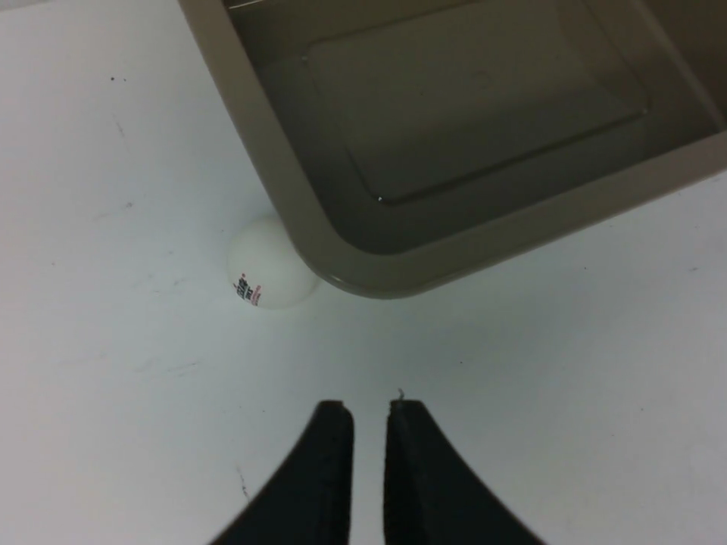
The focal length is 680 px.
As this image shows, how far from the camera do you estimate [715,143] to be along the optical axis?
260 mm

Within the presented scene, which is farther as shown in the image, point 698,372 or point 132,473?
point 698,372

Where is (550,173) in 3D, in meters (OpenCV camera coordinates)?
(0.097, -0.051, 0.357)

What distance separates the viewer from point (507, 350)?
1.038 ft

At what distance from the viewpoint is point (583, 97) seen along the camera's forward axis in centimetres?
38.1

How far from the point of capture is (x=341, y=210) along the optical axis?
0.328 metres

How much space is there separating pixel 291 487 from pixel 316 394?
8.25 inches

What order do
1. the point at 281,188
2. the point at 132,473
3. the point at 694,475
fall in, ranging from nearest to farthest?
the point at 281,188, the point at 132,473, the point at 694,475

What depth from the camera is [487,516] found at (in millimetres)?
79

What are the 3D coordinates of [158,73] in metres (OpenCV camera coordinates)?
(-0.102, -0.100, 0.342)

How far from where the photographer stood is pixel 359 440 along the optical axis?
0.289m

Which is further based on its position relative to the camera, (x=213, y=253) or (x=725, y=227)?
(x=725, y=227)

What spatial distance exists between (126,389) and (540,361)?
183 mm

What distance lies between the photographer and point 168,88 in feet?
1.115

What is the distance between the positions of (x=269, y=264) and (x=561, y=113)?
0.640ft

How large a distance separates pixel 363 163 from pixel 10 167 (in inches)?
6.40

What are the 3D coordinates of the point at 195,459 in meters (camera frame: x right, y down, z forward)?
(-0.068, 0.076, 0.276)

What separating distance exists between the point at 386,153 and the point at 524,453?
158 mm

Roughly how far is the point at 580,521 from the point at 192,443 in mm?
167

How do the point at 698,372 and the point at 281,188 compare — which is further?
the point at 698,372

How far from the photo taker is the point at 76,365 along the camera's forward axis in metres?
0.282

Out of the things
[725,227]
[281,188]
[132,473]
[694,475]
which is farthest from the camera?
[725,227]

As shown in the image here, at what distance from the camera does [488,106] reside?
1.205 feet
